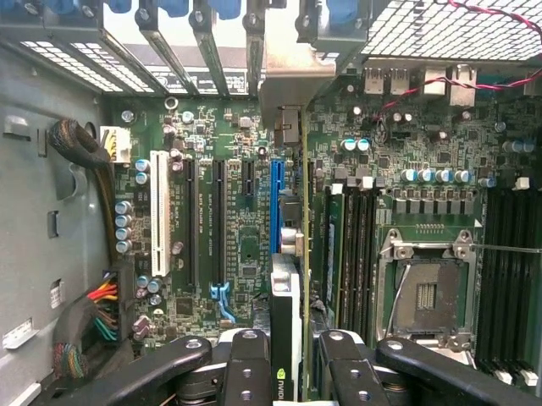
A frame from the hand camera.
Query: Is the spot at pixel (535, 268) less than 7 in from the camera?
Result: no
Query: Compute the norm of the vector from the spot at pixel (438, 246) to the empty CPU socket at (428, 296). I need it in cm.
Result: 4.0 cm
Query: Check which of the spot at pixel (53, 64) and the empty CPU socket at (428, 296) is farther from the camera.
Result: the empty CPU socket at (428, 296)
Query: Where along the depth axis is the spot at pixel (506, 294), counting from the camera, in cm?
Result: 25.5 cm
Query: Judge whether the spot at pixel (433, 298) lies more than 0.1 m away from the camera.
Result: yes
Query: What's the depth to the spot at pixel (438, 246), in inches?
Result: 9.6 in
